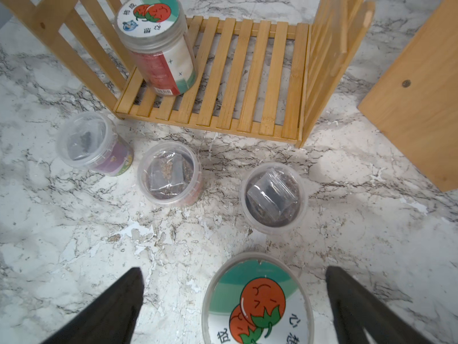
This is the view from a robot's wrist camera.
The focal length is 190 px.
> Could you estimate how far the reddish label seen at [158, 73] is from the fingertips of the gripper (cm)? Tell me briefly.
Looks like 25.5 cm.
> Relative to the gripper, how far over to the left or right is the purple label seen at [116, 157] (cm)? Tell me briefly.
Best guess: 15.2 cm left.
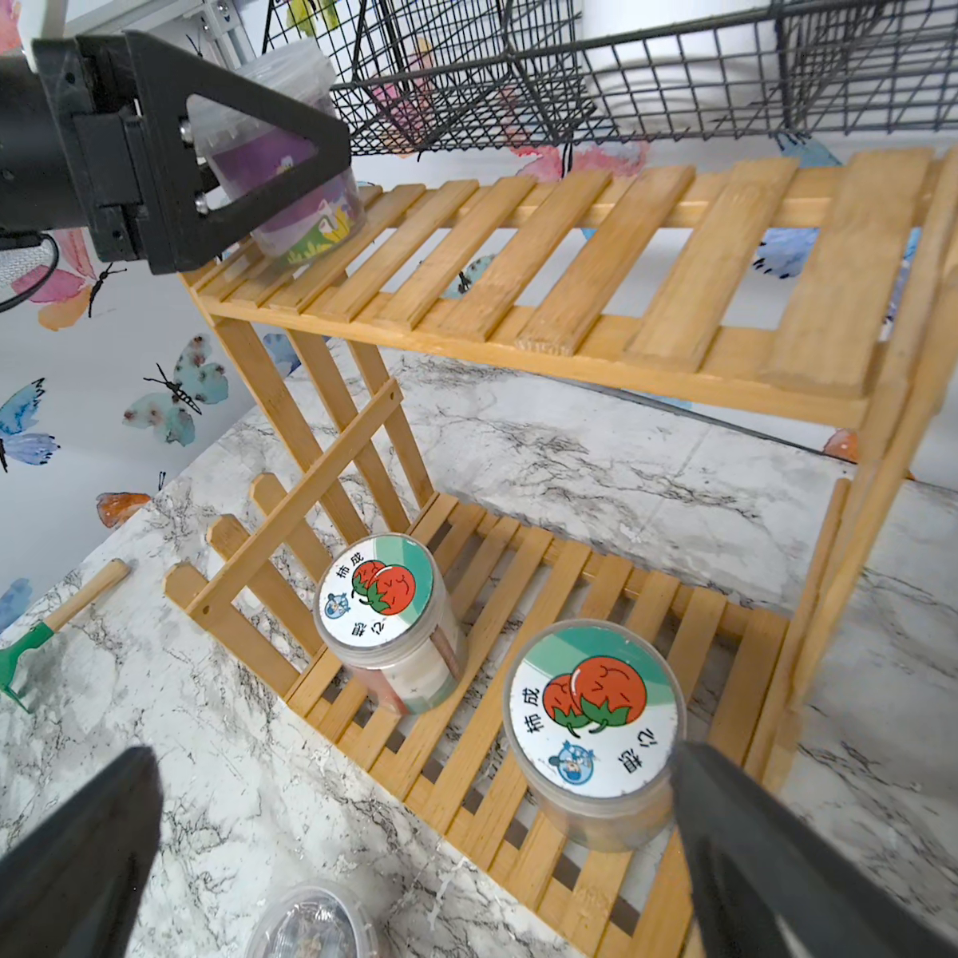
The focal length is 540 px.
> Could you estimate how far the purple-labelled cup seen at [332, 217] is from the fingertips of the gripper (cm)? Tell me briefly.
Looks like 21.5 cm.
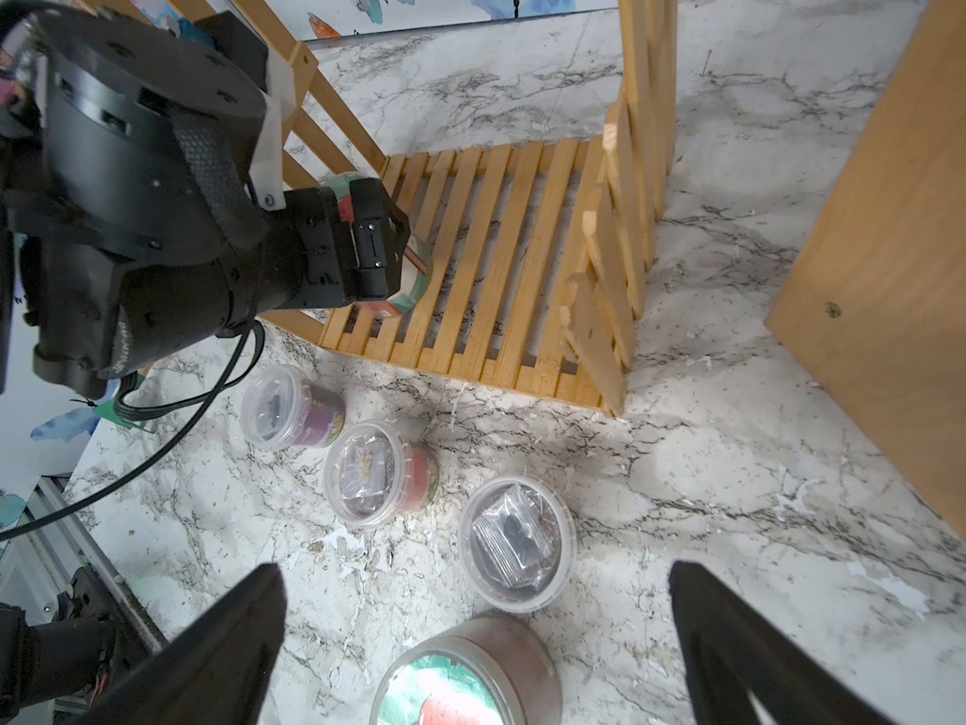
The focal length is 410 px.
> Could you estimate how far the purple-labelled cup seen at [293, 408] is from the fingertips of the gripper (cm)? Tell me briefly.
Looks like 27.8 cm.
